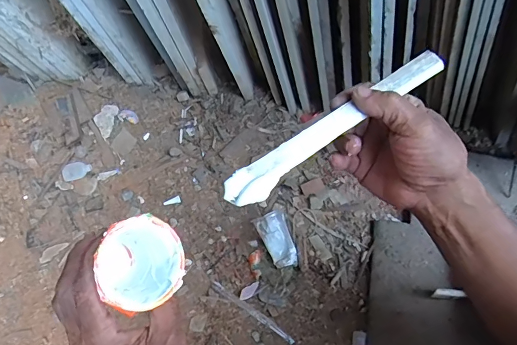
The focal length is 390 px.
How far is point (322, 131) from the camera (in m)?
0.333
